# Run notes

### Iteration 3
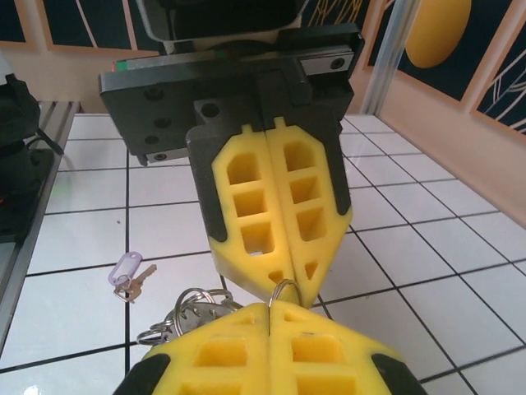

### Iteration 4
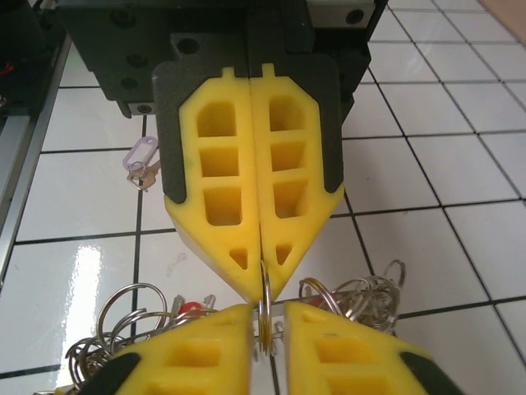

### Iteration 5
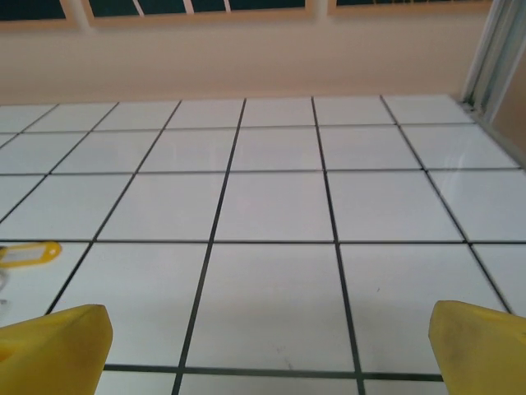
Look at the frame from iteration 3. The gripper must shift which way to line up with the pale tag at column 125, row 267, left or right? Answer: Left.
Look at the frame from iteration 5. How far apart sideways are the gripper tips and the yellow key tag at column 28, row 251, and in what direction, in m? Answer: Left by 0.19 m.
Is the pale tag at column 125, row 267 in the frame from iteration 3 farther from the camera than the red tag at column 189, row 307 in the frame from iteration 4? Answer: Yes.
